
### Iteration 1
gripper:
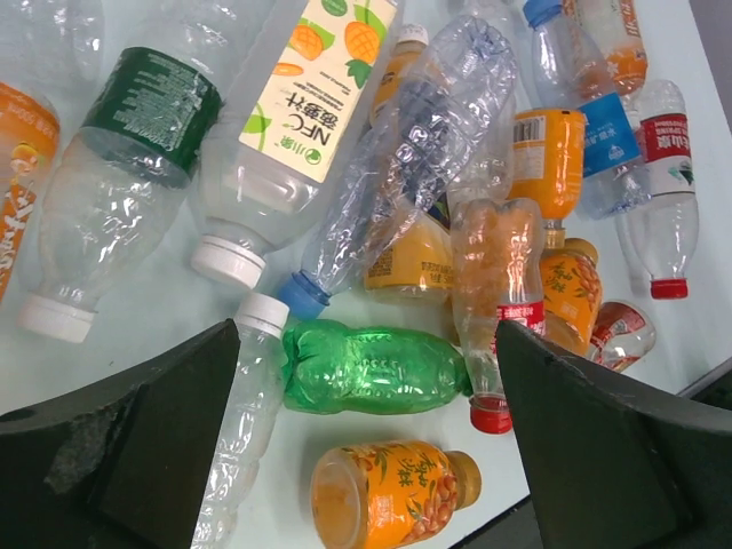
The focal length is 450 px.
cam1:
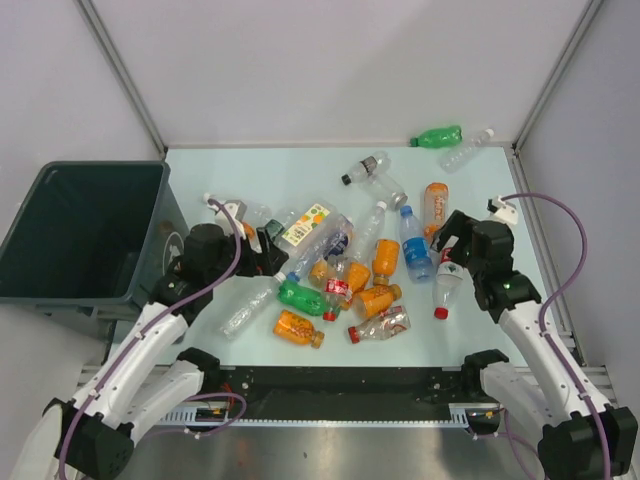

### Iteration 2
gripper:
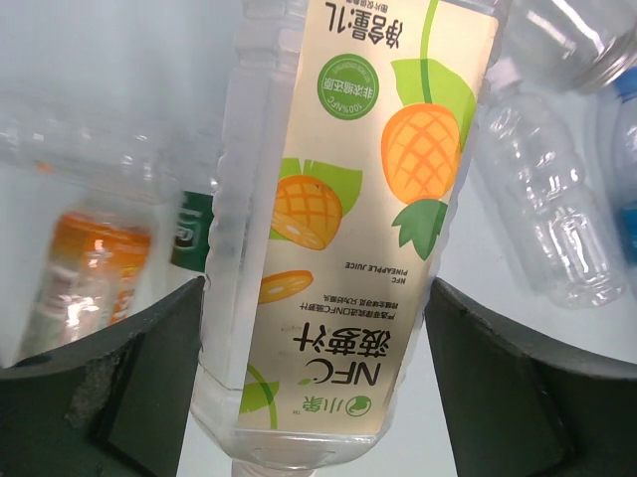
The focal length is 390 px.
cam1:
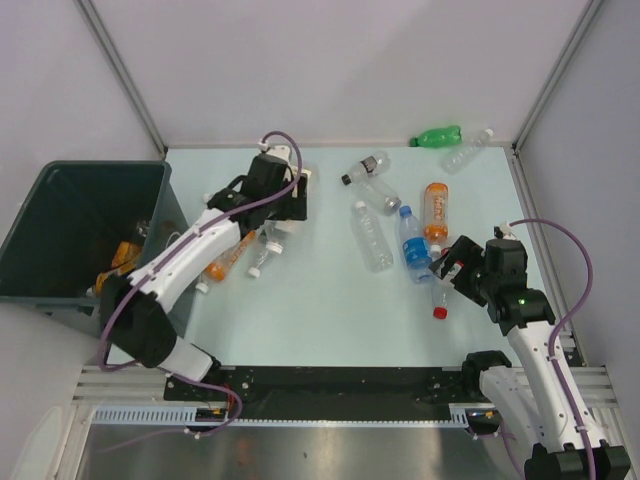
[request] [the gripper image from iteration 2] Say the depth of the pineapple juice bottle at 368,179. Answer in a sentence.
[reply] Relative to the camera, the pineapple juice bottle at 368,179 sits at a depth of 0.115 m.
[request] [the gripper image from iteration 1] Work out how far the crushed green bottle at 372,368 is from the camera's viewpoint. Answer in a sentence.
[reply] The z-distance from the camera to the crushed green bottle at 372,368 is 0.286 m.

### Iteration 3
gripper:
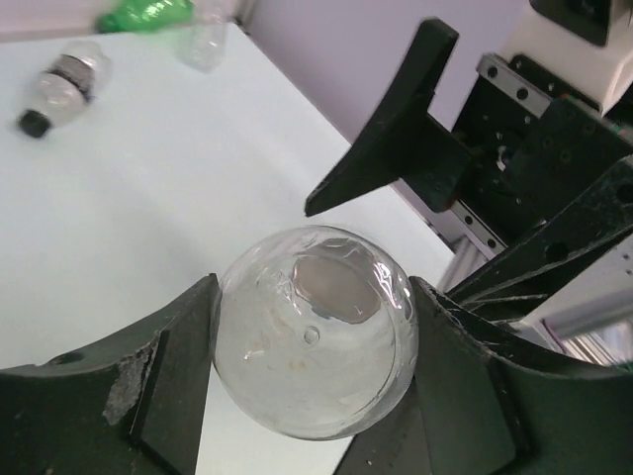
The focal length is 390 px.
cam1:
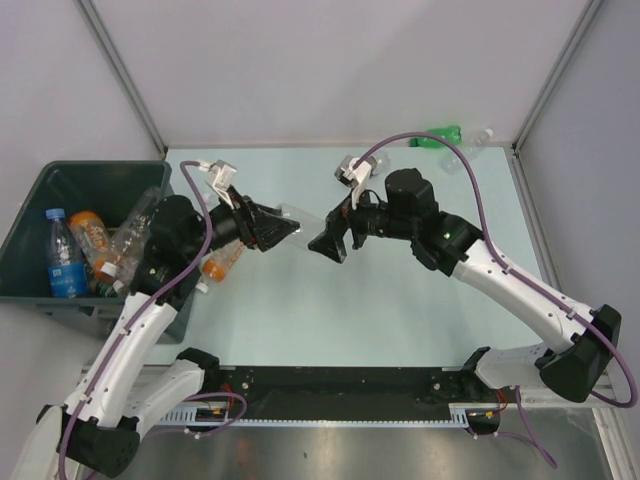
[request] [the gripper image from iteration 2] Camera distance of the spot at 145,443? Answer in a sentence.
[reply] The spot at 145,443 appears at a camera distance of 0.093 m.
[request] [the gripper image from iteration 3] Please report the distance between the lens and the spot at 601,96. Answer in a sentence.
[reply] The spot at 601,96 appears at a camera distance of 0.168 m.
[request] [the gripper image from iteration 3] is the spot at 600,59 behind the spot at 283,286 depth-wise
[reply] Yes.
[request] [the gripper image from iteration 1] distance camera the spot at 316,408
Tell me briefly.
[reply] The spot at 316,408 is at a depth of 0.280 m.
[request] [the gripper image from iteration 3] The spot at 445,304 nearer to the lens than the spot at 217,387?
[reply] Yes.
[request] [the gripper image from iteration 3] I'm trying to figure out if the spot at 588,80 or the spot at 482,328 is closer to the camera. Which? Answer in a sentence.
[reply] Depth-wise, of the spot at 588,80 and the spot at 482,328, the nearer is the spot at 482,328.
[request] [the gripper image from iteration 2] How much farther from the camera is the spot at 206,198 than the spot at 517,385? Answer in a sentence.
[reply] The spot at 206,198 is more remote from the camera than the spot at 517,385 by 0.190 m.
